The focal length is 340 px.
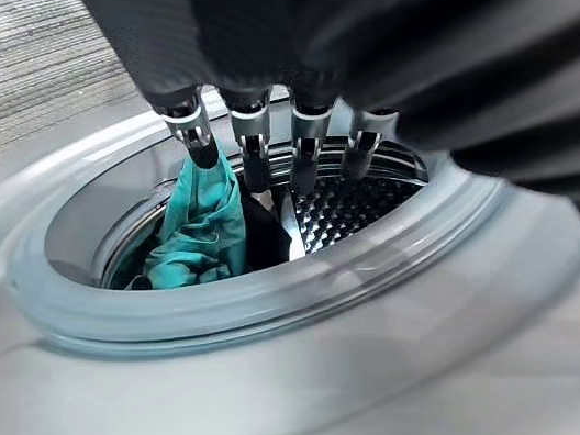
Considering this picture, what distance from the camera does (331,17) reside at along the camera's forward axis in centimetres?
5.6

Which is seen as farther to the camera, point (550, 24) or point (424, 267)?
point (424, 267)

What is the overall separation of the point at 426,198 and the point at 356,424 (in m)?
0.112

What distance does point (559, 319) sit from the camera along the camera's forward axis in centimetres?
11.4

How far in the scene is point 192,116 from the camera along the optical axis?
13.8 centimetres

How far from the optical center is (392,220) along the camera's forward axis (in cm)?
16.5

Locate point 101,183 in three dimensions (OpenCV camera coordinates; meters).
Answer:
(-0.177, -0.030, 0.322)

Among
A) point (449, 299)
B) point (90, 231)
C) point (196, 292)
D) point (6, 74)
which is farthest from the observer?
point (6, 74)

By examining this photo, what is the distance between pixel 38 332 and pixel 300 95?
17.4cm

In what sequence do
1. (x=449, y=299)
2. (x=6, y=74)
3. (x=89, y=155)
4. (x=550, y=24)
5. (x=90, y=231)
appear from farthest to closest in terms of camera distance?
(x=6, y=74) > (x=89, y=155) > (x=90, y=231) > (x=449, y=299) > (x=550, y=24)

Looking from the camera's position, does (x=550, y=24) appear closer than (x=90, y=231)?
Yes

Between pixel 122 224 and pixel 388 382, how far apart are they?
280 millimetres

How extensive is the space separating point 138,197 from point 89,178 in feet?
0.153

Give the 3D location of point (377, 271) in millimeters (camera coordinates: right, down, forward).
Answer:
(37, 24, 147)

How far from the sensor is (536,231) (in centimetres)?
14.6

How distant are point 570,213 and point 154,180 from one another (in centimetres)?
32.7

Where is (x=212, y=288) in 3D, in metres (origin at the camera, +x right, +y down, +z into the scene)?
(-0.038, 0.035, 0.163)

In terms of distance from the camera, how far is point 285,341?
13.2 cm

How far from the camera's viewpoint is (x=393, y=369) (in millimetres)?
113

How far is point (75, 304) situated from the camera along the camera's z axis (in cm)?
17.6

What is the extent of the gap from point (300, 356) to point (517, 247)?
9.9cm

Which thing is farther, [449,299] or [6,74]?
[6,74]

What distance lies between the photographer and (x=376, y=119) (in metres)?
0.128
